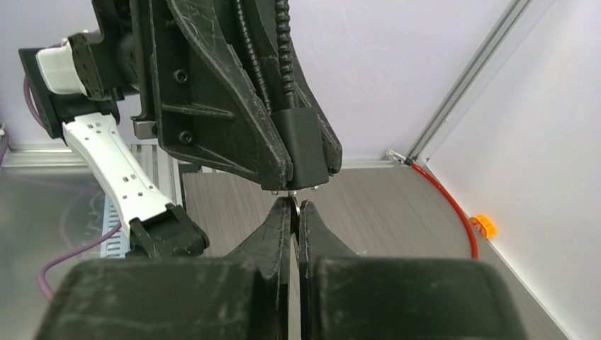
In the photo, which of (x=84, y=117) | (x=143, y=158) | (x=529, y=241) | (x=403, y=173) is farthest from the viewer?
(x=403, y=173)

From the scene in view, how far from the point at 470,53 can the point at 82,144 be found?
34.03 inches

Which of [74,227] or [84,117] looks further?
[74,227]

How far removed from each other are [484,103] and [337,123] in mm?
395

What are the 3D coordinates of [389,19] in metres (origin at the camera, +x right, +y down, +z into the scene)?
(0.184, -0.319, 0.641)

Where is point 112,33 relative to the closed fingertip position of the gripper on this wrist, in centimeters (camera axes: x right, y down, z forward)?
(-14.7, -12.5, 8.9)

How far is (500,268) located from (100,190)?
876 mm

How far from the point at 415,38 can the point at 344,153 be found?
0.356 m

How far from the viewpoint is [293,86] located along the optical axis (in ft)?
0.451

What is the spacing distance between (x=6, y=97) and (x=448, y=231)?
0.931 meters

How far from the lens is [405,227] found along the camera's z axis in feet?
2.374

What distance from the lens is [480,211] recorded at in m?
0.824

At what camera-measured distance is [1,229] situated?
45.5 cm

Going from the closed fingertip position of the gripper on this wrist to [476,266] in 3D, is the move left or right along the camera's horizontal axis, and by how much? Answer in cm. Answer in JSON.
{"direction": "right", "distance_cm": 2.3}

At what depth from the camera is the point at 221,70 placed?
0.121 meters

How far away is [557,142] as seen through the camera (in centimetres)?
66.5

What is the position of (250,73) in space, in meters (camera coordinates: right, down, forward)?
(-0.024, -0.046, 0.143)

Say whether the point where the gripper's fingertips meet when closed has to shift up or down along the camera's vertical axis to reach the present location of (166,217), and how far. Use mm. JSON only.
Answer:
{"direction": "down", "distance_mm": 43}

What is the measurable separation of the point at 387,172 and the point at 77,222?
0.716 m

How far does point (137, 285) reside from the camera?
0.107 ft

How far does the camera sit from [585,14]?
0.619m

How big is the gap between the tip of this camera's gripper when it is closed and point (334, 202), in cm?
57.3

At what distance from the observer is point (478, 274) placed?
0.034m

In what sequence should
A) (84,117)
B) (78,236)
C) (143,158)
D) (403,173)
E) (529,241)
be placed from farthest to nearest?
(403,173), (529,241), (143,158), (78,236), (84,117)

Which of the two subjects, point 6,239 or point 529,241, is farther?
point 529,241

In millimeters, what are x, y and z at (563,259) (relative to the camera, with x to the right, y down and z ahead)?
(568, 193, 658)

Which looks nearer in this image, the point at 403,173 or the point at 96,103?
the point at 96,103
